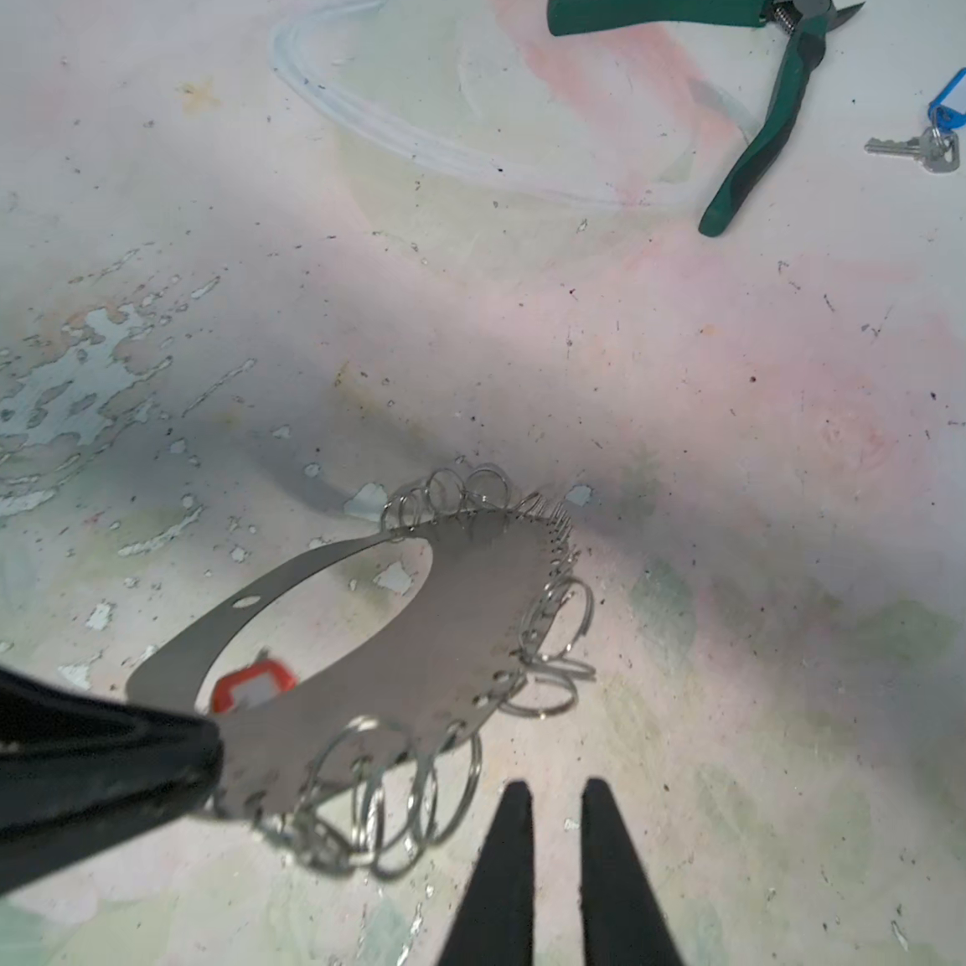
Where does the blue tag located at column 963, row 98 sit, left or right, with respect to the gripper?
right
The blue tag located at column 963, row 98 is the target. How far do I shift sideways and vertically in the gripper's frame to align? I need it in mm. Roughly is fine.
right: 243 / up: 128
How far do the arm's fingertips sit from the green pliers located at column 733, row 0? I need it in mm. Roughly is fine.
394
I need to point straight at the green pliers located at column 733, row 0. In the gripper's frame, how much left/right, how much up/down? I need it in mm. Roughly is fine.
right: 108 / up: 173
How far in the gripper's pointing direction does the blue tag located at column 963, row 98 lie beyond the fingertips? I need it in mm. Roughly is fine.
324
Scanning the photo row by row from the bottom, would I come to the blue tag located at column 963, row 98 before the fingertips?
no
